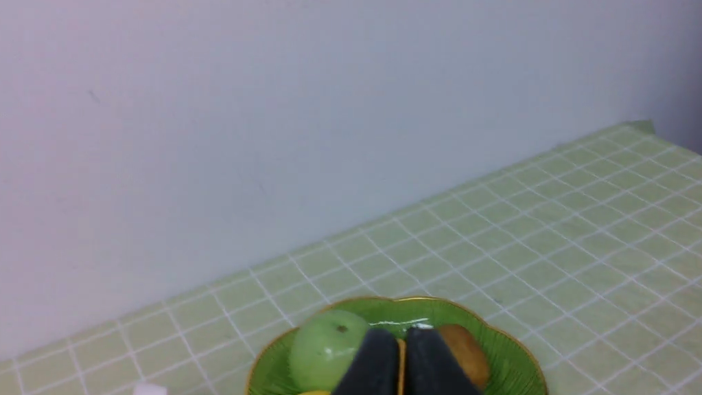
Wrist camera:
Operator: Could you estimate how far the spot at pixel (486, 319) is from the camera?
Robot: 0.596 m
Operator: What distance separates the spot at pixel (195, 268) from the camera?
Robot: 0.656 m
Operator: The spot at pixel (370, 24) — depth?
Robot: 0.629 m
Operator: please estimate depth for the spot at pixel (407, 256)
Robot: 0.689 m
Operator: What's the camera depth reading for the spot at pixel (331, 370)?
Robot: 0.475 m
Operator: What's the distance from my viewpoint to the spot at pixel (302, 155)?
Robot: 0.660 m
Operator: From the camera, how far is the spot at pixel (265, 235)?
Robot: 0.683 m
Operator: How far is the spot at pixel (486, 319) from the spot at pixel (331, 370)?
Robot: 0.191 m
